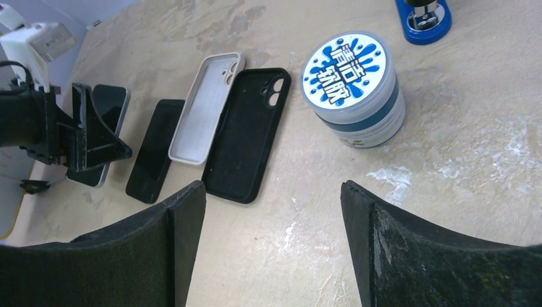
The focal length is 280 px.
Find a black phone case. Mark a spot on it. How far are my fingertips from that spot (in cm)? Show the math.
Where the fingertips would meet: pixel (273, 186), depth ≈ 15.0 cm
Black phone case: pixel (232, 177), depth ≈ 29.7 cm
Ahead = object depth - fingertip depth = 29.7 - 15.0 = 14.7 cm
Right of the fingertips ≈ -4.5 cm
Down from the fingertips ≈ 0.5 cm
Distance = sqrt(ahead^2 + right^2 + down^2) = sqrt(14.7^2 + (-4.5)^2 + 0.5^2) = 15.4 cm
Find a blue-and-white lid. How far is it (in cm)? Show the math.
Pixel: (345, 68)
Opposite edges: (312, 103), (376, 39)
Span in the image = sqrt((376 - 312)^2 + (103 - 39)^2) = 91 px
True span ≈ 5.8 cm
Depth = focal length * true span / span in the image = 280 * 5.8 / 91 = 17.8 cm
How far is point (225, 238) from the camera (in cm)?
28.1
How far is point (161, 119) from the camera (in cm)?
39.4
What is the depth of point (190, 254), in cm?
12.2
